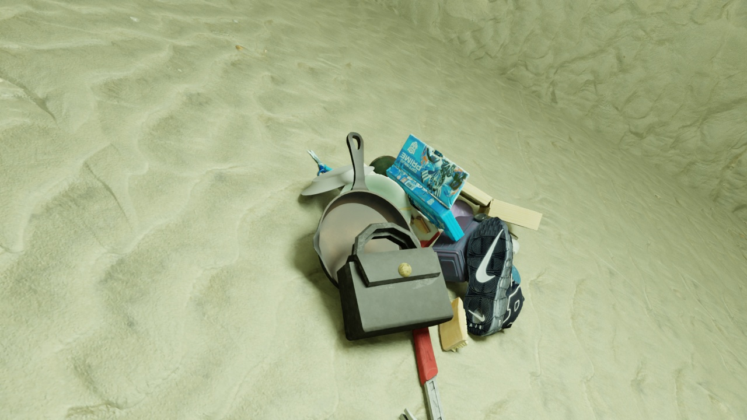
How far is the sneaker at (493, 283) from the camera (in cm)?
114.6
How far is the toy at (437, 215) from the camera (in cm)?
137.4
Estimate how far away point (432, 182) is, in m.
1.155
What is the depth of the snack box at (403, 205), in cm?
126.5
